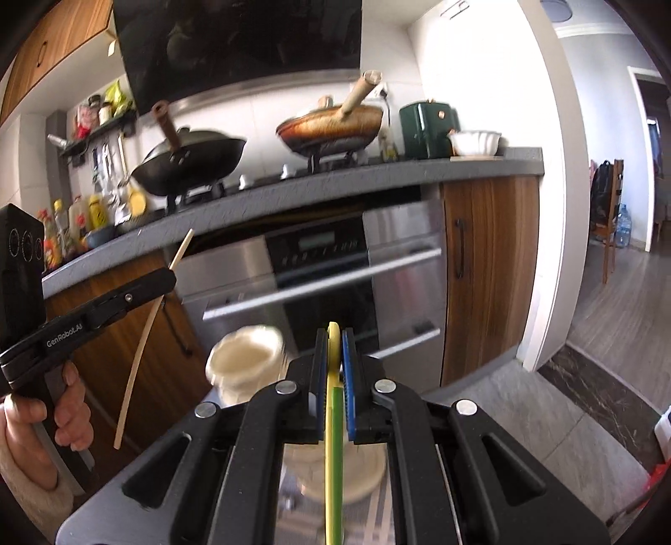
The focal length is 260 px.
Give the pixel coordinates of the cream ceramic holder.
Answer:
[247,364]

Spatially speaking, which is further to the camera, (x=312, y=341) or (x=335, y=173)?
(x=312, y=341)

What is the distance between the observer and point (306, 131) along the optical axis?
0.577 meters

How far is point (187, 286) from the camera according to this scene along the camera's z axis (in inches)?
17.30

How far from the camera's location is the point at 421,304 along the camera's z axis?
0.592m

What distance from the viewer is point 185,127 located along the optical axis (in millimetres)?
567

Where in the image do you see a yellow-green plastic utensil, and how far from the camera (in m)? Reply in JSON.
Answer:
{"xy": [334, 453], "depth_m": 0.099}

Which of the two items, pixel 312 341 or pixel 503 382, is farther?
pixel 503 382

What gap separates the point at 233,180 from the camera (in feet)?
2.933

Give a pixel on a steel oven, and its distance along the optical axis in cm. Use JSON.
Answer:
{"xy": [319, 284], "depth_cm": 46.3}

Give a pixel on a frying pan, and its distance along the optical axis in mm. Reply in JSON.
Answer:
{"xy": [331, 125], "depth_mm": 560}

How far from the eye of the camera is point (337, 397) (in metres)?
0.110

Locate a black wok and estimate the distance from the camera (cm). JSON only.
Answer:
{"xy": [193, 161], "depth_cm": 50.8}

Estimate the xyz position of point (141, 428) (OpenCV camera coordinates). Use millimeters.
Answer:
(-572, 463, 511)

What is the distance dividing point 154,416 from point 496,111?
143.6 cm

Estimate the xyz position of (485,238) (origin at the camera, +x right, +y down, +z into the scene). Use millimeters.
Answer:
(399, -94, 584)

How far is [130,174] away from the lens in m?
0.734

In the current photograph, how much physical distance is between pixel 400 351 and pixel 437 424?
0.533 metres

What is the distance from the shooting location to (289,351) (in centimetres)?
54.5

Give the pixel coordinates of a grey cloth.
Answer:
(377, 520)

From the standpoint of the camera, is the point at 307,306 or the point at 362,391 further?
the point at 307,306

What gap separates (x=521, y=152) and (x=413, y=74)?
662 mm

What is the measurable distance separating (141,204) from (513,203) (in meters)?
1.284
